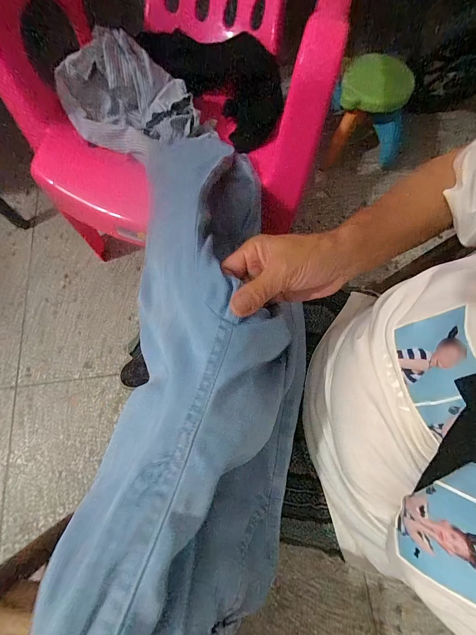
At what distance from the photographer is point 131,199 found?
59.3 cm

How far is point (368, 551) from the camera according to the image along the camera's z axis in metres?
0.31

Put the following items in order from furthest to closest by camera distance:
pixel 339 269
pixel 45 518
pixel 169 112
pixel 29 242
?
1. pixel 29 242
2. pixel 45 518
3. pixel 169 112
4. pixel 339 269

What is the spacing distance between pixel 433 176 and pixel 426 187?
0.055ft

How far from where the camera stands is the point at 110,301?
885mm

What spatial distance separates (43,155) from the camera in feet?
1.92

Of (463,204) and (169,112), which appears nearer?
(463,204)

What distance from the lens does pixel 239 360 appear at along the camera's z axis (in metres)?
0.24

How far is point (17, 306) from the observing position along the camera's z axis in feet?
2.91

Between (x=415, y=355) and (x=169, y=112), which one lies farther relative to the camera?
(x=169, y=112)

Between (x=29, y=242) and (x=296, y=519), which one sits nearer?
(x=296, y=519)

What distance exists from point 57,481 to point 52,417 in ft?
0.53

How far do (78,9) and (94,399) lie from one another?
34.63 inches

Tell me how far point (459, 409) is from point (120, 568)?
0.24 metres

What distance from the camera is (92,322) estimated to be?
86.5cm

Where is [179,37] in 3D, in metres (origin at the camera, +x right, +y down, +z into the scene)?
(-0.138, -0.660, 0.677)

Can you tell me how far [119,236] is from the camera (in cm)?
61.8

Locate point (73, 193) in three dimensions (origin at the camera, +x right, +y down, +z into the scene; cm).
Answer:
(-34.0, -25.6, 59.3)

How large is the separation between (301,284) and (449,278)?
0.10 metres

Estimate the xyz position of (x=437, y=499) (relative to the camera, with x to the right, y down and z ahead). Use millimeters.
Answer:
(119, 109, 172)

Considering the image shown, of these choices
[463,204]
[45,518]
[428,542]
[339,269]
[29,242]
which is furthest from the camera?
[29,242]

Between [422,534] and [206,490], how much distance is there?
0.14 m

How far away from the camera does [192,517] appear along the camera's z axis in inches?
8.01
